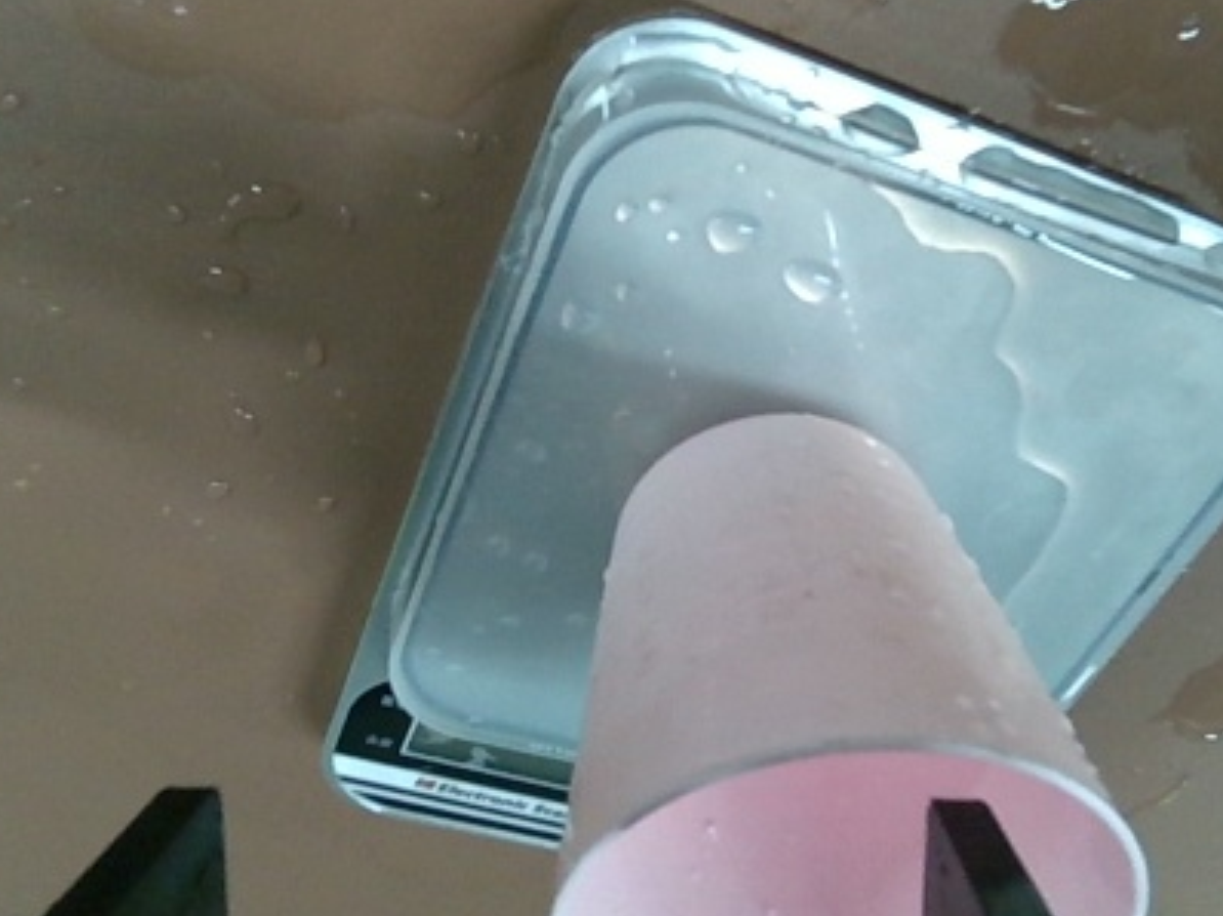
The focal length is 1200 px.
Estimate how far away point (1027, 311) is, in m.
0.196
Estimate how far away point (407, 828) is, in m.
0.325
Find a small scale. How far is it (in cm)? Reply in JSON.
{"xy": [1104, 401], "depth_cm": 20.6}
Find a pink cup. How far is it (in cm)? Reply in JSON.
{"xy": [828, 677], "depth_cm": 14.7}
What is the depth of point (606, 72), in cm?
18.6
